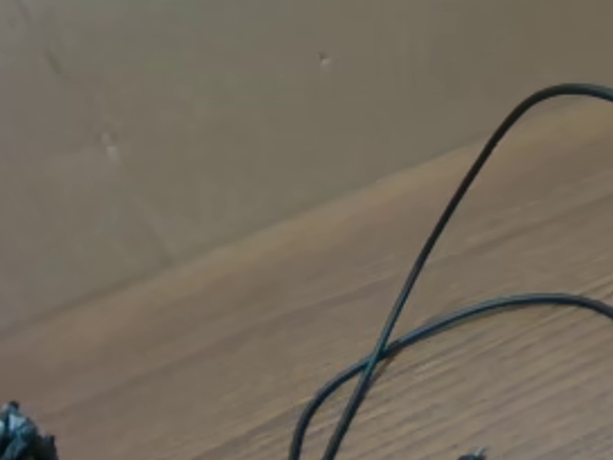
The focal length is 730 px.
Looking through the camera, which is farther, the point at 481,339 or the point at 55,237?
the point at 55,237

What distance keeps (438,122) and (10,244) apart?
38.0 centimetres

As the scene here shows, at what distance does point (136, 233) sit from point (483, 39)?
1.120ft

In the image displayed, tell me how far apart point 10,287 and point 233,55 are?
28.6cm

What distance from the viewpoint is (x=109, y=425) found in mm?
498

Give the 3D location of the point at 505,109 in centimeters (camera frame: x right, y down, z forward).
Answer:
(17.3, -10.4, 61.3)

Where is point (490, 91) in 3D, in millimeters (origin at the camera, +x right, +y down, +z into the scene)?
(158, -119, 607)

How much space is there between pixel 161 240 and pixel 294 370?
0.829 ft

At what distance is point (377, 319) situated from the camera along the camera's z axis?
0.47m

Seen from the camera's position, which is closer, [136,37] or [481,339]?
[481,339]

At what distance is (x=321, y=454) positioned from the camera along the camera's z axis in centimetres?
38.5

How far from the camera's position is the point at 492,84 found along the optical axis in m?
0.60

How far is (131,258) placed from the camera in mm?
675

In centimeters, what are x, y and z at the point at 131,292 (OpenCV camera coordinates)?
(-14.6, 5.2, 66.3)

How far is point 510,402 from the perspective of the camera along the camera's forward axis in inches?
13.91

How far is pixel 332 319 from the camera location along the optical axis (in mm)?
488

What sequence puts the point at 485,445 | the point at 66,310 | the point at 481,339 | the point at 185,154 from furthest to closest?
the point at 66,310, the point at 185,154, the point at 481,339, the point at 485,445

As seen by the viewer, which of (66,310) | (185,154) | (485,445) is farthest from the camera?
(66,310)

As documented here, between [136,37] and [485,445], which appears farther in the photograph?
[136,37]

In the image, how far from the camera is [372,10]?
1.908 ft

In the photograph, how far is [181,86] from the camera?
0.61 m

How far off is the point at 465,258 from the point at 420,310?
0.05 metres

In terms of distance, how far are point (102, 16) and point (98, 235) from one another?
18.7cm
